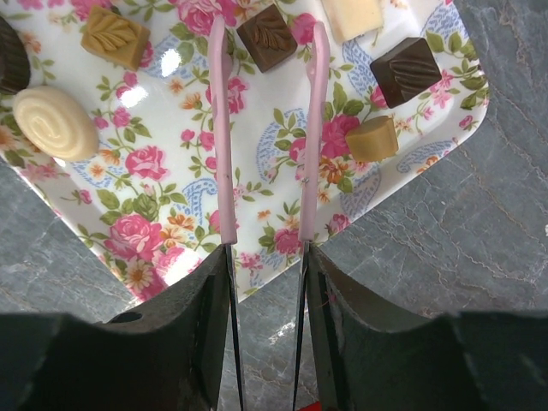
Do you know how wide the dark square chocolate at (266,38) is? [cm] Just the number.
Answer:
2.1
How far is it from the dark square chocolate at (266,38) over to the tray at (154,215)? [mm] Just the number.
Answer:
104
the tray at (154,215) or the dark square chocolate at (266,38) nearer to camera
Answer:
dark square chocolate
